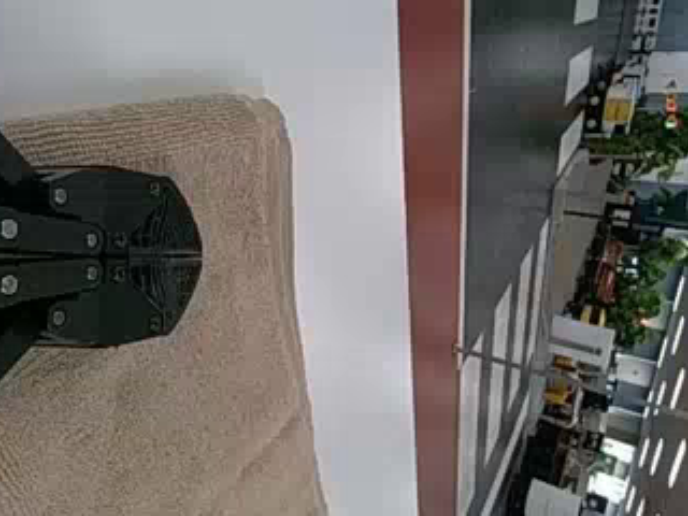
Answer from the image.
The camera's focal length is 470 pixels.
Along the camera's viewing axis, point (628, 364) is 12.06 meters out.
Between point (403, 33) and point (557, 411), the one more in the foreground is point (403, 33).
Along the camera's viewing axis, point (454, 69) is 2.59 meters out.
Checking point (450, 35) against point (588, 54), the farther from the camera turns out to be point (588, 54).
